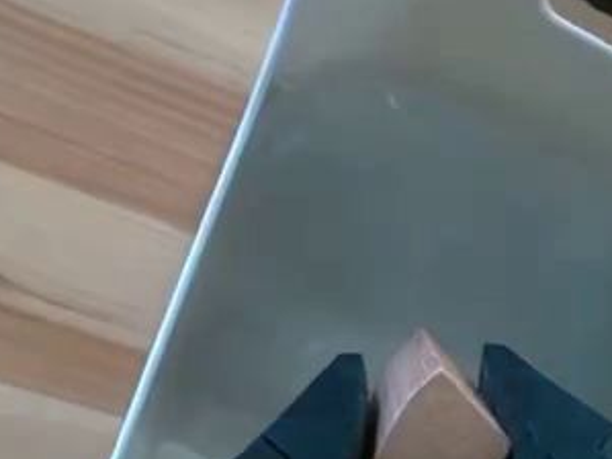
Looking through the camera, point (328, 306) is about 16.1 centimetres away.
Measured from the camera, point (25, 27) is 15.2 centimetres away.
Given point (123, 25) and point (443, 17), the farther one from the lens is point (123, 25).
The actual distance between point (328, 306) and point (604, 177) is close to 8.2 centimetres.
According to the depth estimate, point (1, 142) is 15.0 centimetres from the camera.
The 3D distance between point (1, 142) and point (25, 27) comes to 2.6 centimetres.
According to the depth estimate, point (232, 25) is 16.1 centimetres from the camera.
